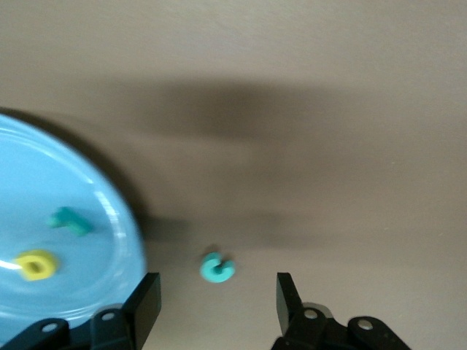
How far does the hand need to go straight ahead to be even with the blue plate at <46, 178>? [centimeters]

3.2

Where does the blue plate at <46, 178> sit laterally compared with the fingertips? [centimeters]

left 11.9

